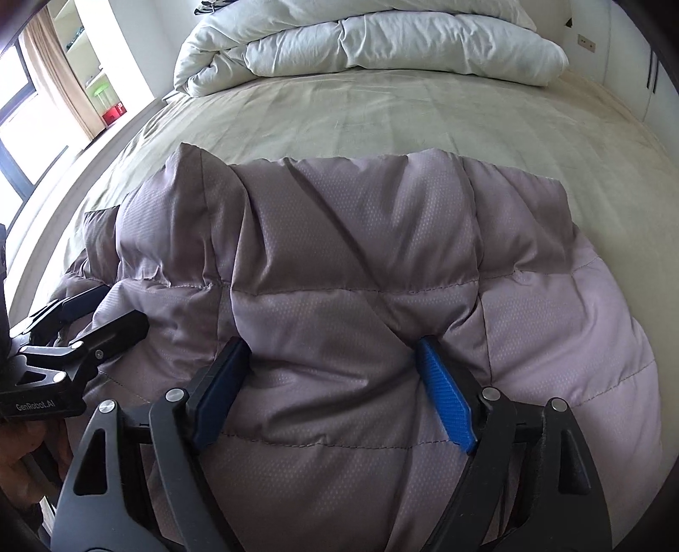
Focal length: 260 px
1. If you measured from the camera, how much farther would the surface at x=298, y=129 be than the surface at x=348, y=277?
7.7 in
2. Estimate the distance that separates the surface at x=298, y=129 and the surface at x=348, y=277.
10.9 in
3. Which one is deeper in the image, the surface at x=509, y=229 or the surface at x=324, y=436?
The surface at x=509, y=229
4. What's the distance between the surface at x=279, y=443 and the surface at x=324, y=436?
0.7 in
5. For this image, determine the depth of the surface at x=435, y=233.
4.1 in
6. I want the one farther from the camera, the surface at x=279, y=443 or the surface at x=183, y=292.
The surface at x=183, y=292
